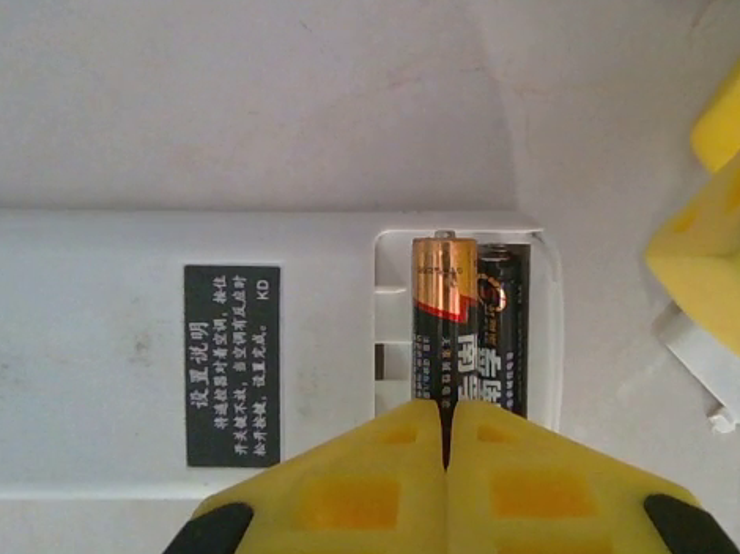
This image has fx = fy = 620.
The remote control seen at (93, 365) is positioned to the gripper's left.
The gap between the jaw tips and the seated battery seen at (503, 332) is about 2.6 cm.
The side-to-side move that centers the gripper on the tilted battery seen at (441, 301) is 0.1 cm to the left.
